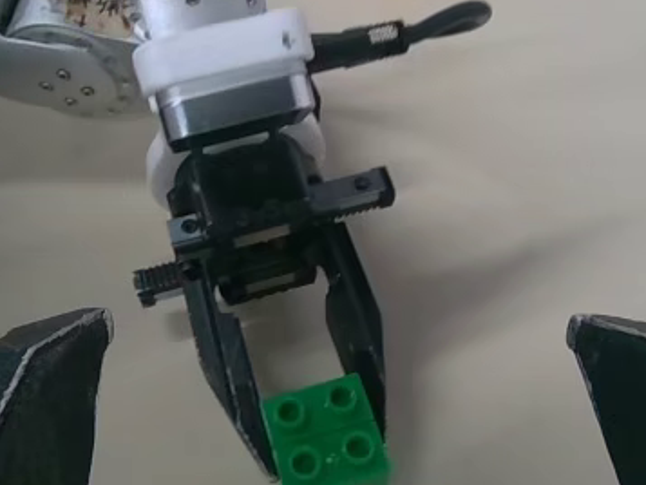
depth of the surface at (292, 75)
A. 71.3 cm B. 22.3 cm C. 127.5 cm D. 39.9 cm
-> B
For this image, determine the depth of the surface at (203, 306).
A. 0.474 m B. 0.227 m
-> B
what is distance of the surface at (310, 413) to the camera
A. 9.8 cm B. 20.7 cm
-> B
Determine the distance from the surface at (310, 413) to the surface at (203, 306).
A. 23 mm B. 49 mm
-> B
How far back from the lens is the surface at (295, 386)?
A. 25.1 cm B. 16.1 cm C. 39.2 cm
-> A
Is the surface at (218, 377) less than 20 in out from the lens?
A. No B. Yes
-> B
